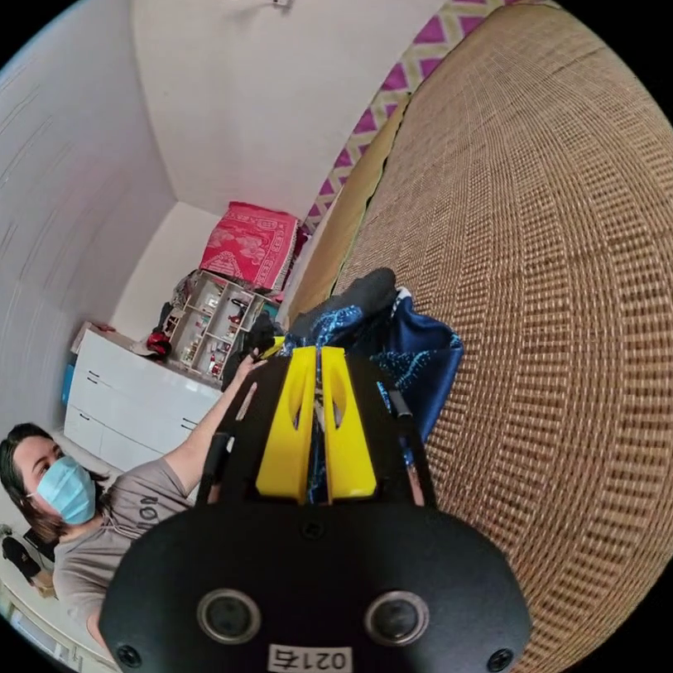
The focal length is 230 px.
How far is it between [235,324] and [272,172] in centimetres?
199.1

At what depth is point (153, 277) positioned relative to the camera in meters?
2.836

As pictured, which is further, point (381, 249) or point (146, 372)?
point (146, 372)

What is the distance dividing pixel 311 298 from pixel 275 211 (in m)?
2.472

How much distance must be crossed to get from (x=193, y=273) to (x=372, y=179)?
2.873 meters

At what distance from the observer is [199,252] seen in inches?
120.64

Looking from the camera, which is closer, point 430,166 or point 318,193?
point 430,166

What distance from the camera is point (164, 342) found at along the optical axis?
2.634 meters

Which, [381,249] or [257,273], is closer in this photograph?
[381,249]

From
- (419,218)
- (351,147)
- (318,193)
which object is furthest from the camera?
(318,193)

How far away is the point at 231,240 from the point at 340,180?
162.6 centimetres

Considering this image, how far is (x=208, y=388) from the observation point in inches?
93.60

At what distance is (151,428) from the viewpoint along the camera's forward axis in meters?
2.070

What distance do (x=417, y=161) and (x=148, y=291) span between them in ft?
12.606

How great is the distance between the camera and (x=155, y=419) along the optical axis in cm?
210.8

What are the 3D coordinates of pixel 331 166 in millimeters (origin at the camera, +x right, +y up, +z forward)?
(-21, 1625, 1905)

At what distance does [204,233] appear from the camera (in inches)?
123.05

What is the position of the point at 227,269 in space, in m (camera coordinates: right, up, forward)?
(-1.400, 0.885, 2.738)

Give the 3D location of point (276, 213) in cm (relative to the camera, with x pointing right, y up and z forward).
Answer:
(-77.7, 167.0, 283.1)

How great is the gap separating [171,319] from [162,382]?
3.345 feet

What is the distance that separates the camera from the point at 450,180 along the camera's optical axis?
0.328 meters

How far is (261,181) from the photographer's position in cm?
234.4

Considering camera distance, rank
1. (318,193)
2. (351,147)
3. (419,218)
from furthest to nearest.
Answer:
(318,193), (351,147), (419,218)
